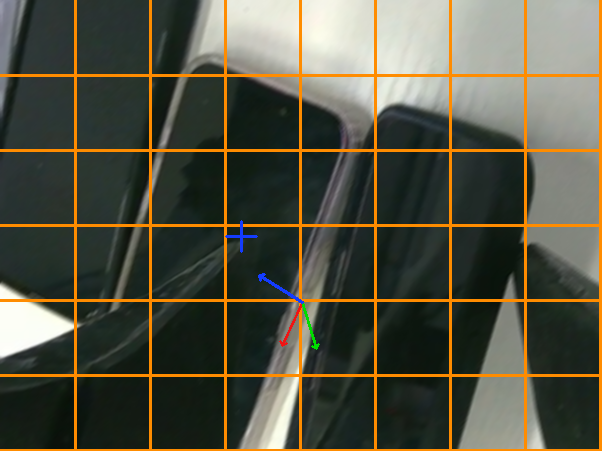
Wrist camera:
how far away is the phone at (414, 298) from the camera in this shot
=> ~15.6 cm
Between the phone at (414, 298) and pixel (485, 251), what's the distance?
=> ~2.2 cm
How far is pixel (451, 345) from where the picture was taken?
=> ~15.3 cm
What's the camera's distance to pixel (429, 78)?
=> ~19.3 cm
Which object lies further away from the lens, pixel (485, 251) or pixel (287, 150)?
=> pixel (287, 150)
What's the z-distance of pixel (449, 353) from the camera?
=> ~15.4 cm
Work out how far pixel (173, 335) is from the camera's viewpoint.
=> ~10.3 cm
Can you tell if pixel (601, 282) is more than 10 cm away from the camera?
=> yes
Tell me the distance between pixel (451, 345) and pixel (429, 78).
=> ~9.0 cm
